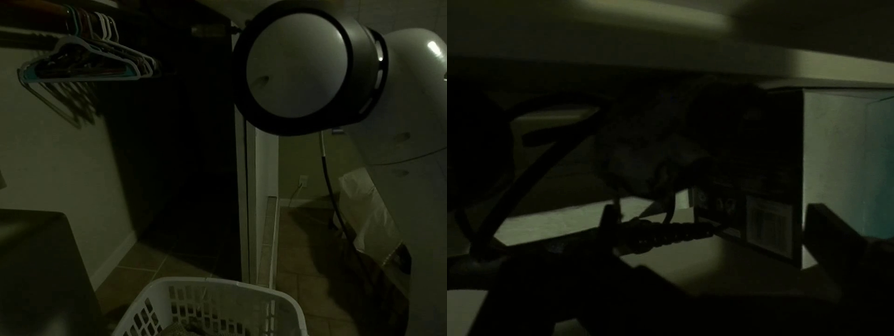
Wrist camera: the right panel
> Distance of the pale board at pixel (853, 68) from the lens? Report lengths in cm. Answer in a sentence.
The camera sees the pale board at pixel (853, 68) at a depth of 19.6 cm.
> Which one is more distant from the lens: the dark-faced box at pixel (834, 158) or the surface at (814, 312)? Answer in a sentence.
Comparing the dark-faced box at pixel (834, 158) with the surface at (814, 312), the object at greater depth is the dark-faced box at pixel (834, 158).
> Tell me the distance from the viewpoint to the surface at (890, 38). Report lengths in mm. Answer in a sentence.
The distance from the camera to the surface at (890, 38) is 641 mm.
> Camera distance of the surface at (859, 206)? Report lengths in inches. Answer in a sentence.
Measured from the camera, the surface at (859, 206) is 9.2 in away.
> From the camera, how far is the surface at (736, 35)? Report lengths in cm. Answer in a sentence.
Relative to the camera, the surface at (736, 35) sits at a depth of 69.3 cm.
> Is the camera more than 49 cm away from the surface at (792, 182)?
No.
